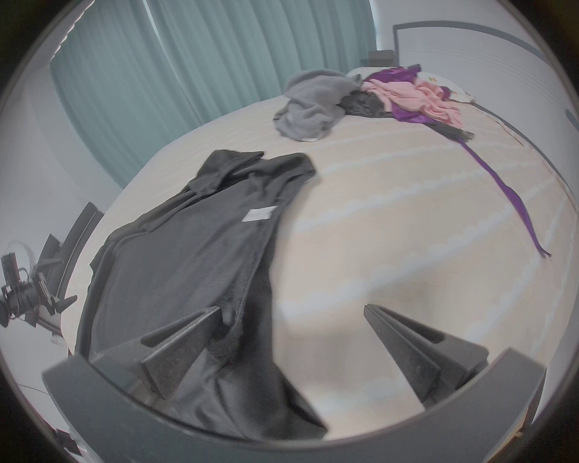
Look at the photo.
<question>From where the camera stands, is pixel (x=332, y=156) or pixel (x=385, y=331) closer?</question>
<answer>From the camera's viewpoint, the closer of pixel (x=332, y=156) and pixel (x=385, y=331) is pixel (x=385, y=331).</answer>
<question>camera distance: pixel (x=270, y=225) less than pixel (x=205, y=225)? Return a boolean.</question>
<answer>True</answer>
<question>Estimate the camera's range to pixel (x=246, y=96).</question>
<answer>Measured from the camera, pixel (x=246, y=96) is 106.3 cm away.</answer>
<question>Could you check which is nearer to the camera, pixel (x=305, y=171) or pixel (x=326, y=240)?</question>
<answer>Pixel (x=305, y=171) and pixel (x=326, y=240) differ in depth, and the closer of them is pixel (x=326, y=240).</answer>
